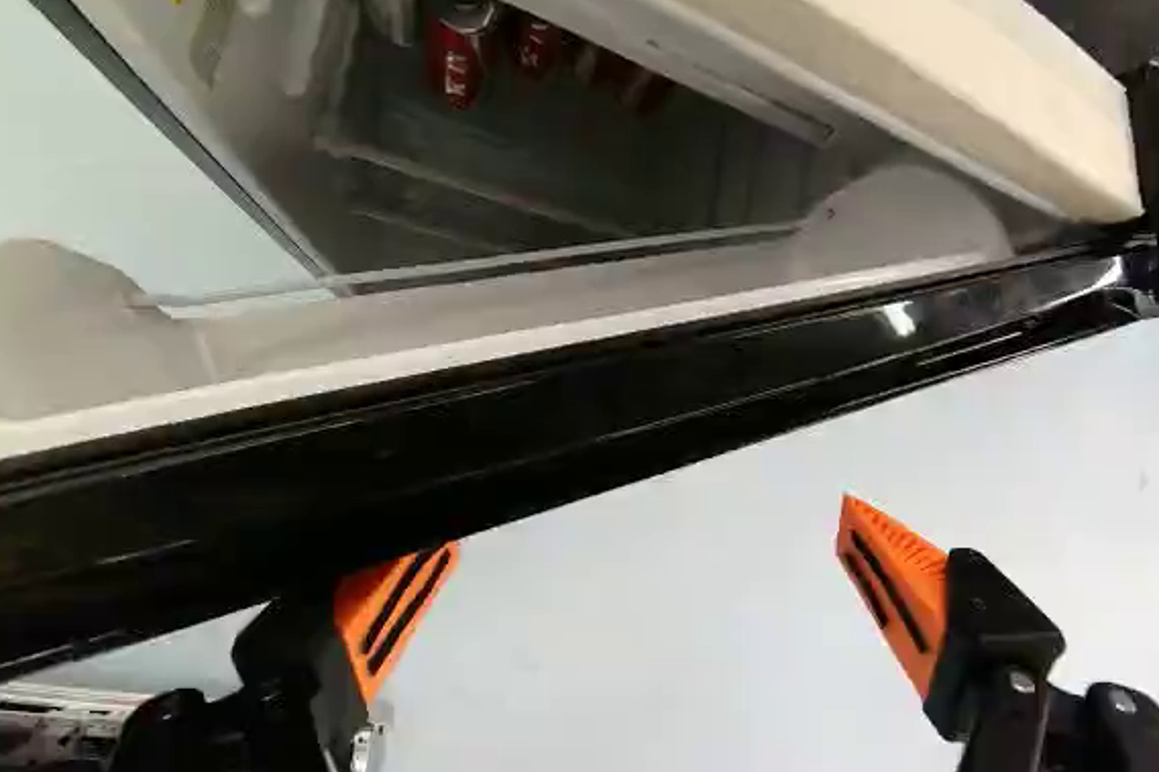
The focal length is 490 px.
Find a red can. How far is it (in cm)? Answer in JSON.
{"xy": [461, 19], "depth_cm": 37.5}
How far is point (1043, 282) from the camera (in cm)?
20.5
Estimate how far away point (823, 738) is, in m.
1.168
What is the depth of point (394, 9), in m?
0.405
